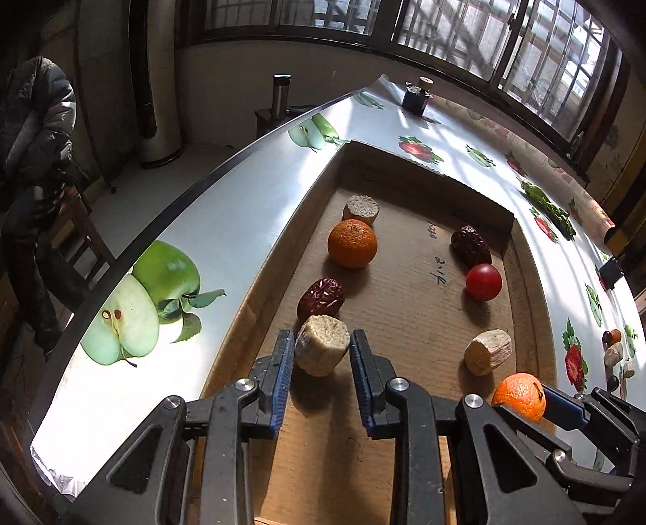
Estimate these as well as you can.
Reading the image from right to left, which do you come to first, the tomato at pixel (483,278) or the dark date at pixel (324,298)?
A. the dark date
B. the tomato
B.
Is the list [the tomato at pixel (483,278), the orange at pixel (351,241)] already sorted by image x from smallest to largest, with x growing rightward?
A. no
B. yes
A.
